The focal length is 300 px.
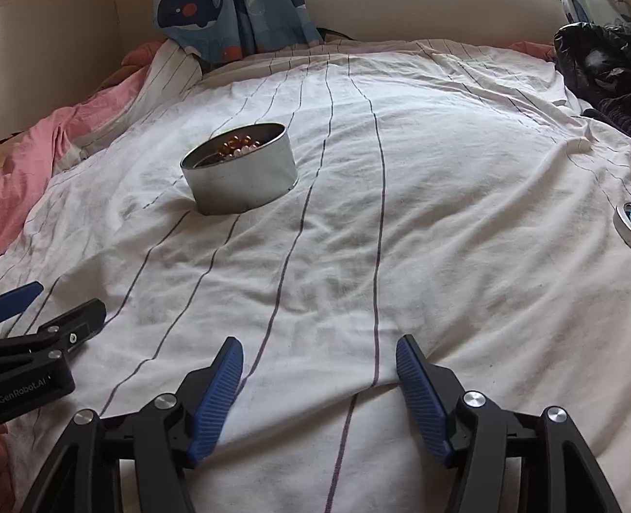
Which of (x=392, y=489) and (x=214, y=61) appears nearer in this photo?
(x=392, y=489)

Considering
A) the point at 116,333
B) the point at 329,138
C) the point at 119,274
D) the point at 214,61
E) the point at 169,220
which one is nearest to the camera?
the point at 116,333

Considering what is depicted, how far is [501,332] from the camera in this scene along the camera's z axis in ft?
0.369

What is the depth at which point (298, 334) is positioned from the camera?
141 millimetres

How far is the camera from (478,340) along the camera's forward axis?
114 mm

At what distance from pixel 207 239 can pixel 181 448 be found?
0.161 metres

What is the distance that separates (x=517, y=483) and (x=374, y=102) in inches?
17.26

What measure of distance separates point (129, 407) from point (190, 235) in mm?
135

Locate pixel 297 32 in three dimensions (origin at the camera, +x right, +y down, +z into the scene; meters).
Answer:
(-0.062, -0.749, 0.793)

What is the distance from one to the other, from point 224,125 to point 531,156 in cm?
40.2

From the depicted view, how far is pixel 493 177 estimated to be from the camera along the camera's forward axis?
20.2cm

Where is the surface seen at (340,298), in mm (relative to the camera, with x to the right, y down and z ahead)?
(13, 22, 154)

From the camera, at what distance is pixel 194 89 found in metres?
0.713

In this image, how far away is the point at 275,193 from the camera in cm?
23.7

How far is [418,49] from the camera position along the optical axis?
0.673 meters

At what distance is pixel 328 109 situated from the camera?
383 millimetres

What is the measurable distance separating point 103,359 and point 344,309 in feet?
0.443

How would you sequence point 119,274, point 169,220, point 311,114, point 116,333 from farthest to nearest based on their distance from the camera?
1. point 311,114
2. point 169,220
3. point 119,274
4. point 116,333

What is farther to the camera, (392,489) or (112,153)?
(112,153)

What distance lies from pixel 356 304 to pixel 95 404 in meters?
0.142

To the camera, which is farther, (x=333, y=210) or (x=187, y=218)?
(x=187, y=218)

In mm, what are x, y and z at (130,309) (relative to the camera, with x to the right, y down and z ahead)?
(-121, 33, 166)

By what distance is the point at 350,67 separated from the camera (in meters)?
0.632
